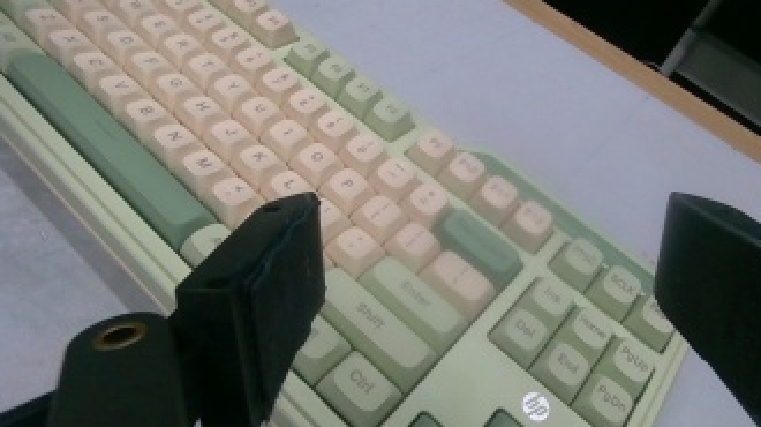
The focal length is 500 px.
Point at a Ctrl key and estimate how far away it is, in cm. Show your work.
Position in the image: (356, 388)
Edges: (334, 368), (383, 417)
Size in pixels = √((383 − 334)² + (417 − 368)²) = 69 px
Physical size ≈ 2.2 cm
Distance = focal length × physical size / size in pixels = 500 × 2.2 / 69 = 15.9 cm
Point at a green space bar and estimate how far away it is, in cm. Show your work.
Position in the image: (134, 171)
Edges: (90, 164), (124, 130)
Size in pixels = √((124 − 90)² + (164 − 130)²) = 48 px
Physical size ≈ 1.8 cm
Distance = focal length × physical size / size in pixels = 500 × 1.8 / 48 = 18.8 cm
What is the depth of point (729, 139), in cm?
42.5
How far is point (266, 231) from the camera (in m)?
0.081
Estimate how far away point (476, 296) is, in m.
0.191
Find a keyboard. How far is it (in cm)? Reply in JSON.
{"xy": [490, 356], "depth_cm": 18.3}
